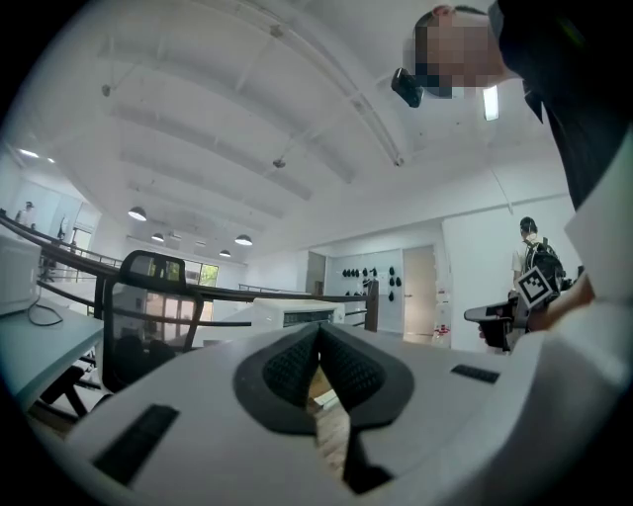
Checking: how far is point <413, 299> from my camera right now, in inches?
about 136 inches
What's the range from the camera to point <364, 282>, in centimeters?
about 451 centimeters
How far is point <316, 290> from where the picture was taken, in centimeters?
about 331 centimeters
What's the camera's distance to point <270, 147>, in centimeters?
about 262 centimeters
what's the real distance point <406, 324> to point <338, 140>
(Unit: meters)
about 4.57 meters
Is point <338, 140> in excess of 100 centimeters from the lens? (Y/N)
Y
